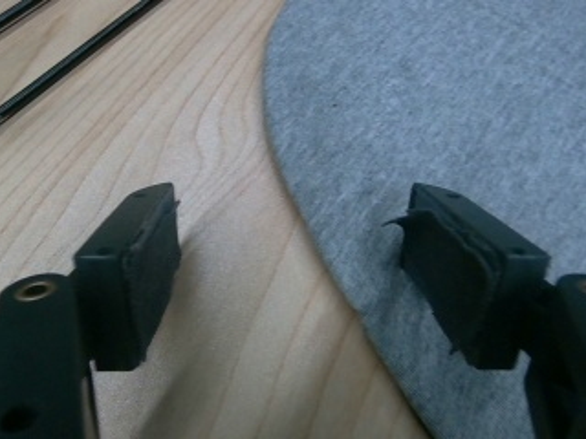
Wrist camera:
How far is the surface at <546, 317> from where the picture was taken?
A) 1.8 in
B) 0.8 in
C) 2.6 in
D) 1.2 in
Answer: C)
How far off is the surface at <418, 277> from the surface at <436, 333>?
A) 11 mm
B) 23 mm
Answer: B)
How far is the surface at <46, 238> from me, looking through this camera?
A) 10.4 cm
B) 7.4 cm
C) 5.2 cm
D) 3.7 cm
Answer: A)
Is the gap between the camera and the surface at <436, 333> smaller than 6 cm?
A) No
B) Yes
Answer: A)
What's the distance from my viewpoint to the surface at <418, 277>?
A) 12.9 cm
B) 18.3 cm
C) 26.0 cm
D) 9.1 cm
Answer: D)
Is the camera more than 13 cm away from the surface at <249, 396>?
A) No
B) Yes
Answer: A)
